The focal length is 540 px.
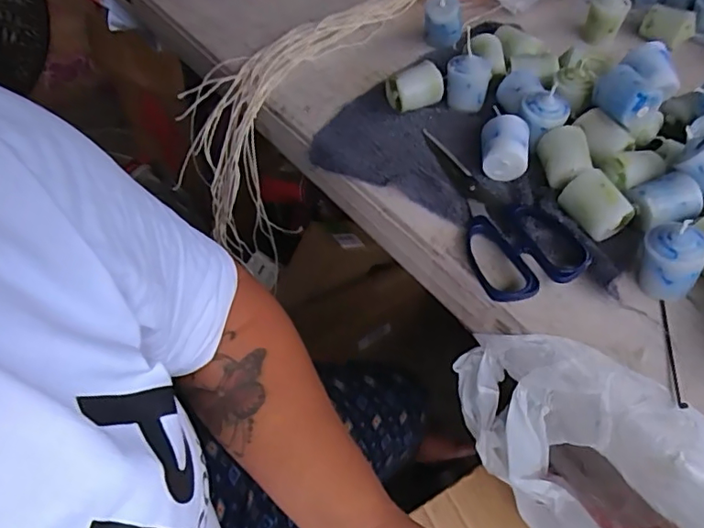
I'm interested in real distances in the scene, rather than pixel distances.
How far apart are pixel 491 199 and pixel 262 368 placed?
21.6cm

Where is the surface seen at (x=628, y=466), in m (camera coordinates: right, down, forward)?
(0.171, 0.125, 0.336)

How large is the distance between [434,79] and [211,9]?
0.300m

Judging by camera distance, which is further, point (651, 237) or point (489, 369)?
point (489, 369)

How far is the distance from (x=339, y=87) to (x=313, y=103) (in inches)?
1.42

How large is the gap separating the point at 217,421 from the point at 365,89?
0.339m

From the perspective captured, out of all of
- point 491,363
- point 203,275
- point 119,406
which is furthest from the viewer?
point 491,363

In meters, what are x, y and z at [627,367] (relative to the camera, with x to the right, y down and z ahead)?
(0.173, 0.065, 0.340)

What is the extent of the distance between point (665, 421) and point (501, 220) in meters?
0.170

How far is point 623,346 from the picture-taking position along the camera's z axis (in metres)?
0.350

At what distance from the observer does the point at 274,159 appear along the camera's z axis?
0.909 meters

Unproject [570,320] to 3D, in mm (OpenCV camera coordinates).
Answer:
(147, 38, 365)

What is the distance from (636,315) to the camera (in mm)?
365

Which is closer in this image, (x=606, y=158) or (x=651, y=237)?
(x=651, y=237)

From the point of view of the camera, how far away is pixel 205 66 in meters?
0.589

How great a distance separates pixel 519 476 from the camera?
1.425ft

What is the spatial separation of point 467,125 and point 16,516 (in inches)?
17.00

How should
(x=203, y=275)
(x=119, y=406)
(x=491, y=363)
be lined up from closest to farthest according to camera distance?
1. (x=119, y=406)
2. (x=203, y=275)
3. (x=491, y=363)

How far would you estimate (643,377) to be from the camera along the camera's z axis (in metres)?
0.337

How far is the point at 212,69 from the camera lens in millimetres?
562

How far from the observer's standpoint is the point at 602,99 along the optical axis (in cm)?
44.7

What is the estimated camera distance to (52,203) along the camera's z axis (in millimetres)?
209

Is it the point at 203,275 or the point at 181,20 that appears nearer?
the point at 203,275
